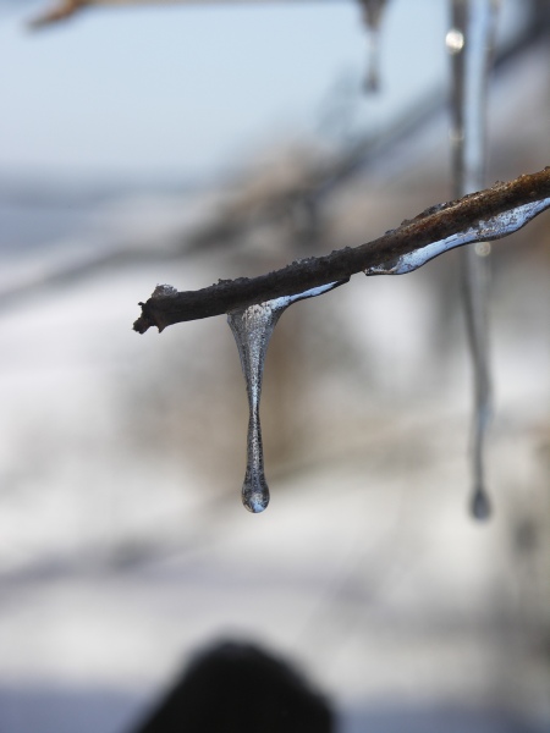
Input: From the image, estimate how long the icicle @ (252, 369) really is. Reply in plain English.
Output: Roughly 44 millimetres.
